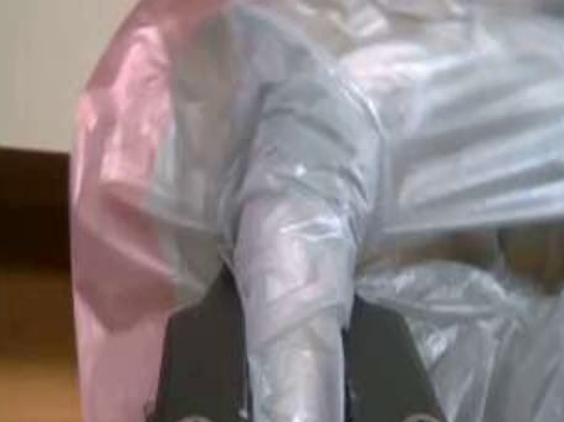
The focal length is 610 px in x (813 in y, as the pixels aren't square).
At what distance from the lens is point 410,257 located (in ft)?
0.50

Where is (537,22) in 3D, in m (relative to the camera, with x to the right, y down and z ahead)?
(0.061, -0.034, 0.158)

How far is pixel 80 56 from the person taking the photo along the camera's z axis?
0.35 meters

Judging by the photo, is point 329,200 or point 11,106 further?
point 11,106

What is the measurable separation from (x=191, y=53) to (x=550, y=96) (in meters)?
0.09

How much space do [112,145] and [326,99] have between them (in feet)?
0.16

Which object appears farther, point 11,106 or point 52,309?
point 52,309

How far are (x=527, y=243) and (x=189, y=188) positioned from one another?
0.09 m

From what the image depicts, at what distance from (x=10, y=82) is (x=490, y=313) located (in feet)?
0.96

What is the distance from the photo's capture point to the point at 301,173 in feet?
0.38

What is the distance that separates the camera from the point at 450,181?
0.487 feet

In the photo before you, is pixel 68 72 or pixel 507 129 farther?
pixel 68 72

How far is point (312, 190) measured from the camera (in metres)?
0.12

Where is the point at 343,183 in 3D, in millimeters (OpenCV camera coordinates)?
(11, -4, 119)

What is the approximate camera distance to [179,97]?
13.8cm

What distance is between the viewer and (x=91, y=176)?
0.448 feet

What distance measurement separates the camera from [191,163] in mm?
134

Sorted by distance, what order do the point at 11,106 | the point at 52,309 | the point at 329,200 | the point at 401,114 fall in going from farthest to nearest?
the point at 52,309, the point at 11,106, the point at 401,114, the point at 329,200

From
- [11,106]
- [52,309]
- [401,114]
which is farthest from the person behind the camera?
[52,309]

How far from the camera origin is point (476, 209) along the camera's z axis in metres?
0.15

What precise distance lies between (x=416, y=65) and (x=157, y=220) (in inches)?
2.55

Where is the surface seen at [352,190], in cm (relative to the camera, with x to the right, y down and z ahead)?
(1.3, -0.3, 12.0)

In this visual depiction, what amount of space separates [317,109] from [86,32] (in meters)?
0.26
